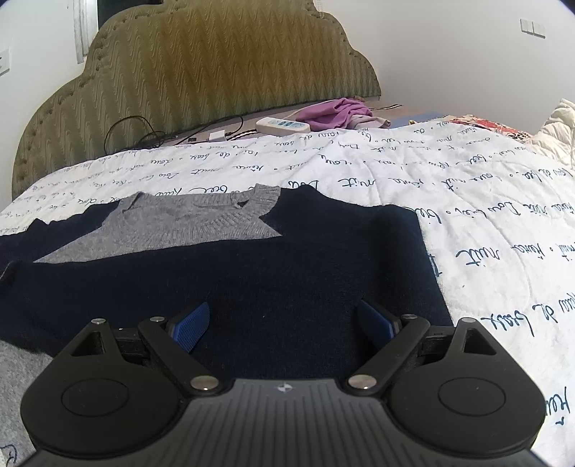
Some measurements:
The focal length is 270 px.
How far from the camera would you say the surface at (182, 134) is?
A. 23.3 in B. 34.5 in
B
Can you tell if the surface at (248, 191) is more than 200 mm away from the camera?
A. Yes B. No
A
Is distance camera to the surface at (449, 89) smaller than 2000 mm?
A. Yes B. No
A
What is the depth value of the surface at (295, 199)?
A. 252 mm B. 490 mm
A
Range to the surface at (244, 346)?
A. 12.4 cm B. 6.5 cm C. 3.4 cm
A
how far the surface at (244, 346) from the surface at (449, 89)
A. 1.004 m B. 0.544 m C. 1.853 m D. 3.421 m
C
